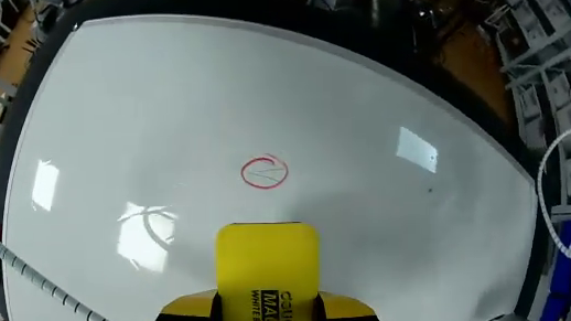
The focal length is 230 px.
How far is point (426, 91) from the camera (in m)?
0.21
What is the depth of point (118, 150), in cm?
19.6
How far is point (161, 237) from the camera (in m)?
0.19
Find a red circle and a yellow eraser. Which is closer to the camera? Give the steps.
Red circle: pixel (266, 173), depth ≈ 19.7 cm
Yellow eraser: pixel (266, 298), depth ≈ 9.5 cm
Comparison: 9.5 < 19.7
Closer to the camera: yellow eraser
